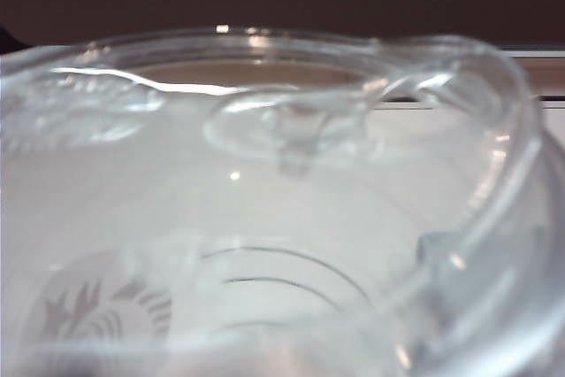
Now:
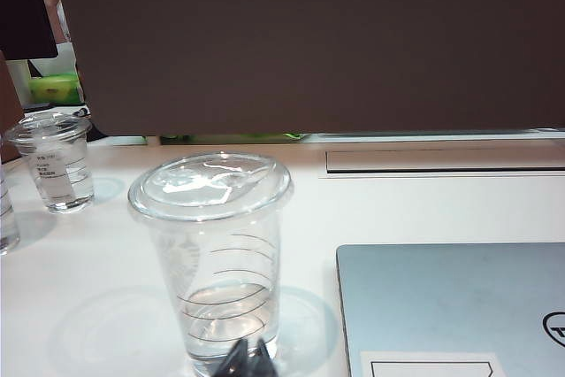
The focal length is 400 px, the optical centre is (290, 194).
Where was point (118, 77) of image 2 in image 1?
out of view
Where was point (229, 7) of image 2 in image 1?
out of view
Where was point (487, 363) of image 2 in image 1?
out of view
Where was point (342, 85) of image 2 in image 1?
out of view
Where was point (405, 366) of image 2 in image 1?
out of view
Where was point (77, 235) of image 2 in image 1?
out of view
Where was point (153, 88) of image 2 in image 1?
out of view
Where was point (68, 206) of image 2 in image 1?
out of view
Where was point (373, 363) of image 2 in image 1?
out of view
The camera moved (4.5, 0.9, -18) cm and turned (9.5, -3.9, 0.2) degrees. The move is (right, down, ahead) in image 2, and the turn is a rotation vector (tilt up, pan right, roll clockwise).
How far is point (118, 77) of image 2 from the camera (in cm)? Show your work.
In image 1: out of view, so can't triangulate
Estimated depth: about 65.7 cm
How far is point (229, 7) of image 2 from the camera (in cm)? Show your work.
In image 1: out of view, so can't triangulate
Estimated depth: about 59.9 cm
